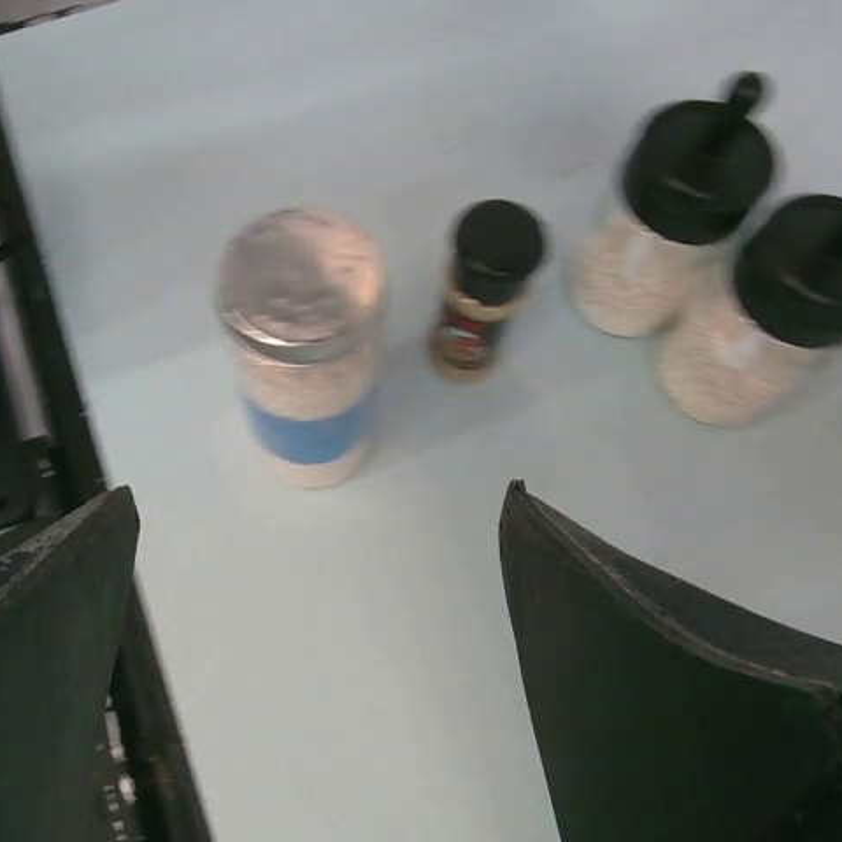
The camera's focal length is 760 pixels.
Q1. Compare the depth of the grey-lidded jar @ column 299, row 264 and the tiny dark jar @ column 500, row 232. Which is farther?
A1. The tiny dark jar

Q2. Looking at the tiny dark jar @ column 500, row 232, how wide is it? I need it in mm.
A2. 34 mm

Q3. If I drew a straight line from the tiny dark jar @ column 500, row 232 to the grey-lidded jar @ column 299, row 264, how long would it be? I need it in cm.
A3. 10 cm

